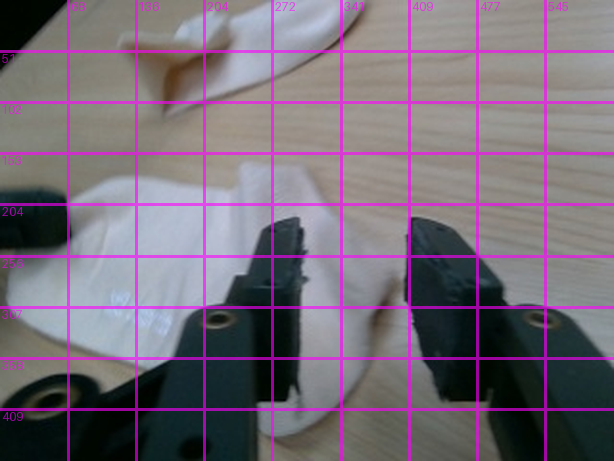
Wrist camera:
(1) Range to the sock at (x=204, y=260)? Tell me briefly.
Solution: It's roughly 6.7 inches from the lens.
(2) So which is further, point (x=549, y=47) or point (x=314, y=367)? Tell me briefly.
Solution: It's point (x=549, y=47).
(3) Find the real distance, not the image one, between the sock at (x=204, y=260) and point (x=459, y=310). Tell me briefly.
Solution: Somewhere around 4.8 inches.
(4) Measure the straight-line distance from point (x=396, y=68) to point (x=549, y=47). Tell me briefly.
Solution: Best guess: 2.4 inches.
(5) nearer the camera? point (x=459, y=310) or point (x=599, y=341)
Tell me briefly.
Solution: I'd say point (x=459, y=310).
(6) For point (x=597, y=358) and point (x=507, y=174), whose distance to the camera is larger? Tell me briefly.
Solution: Point (x=507, y=174), I'd say.
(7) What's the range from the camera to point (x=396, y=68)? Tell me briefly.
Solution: Depth: 7.4 inches.
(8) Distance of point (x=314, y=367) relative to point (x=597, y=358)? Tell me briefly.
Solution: It comes to 3.3 inches.
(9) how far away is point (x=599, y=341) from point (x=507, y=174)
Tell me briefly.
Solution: About 2.3 inches apart.
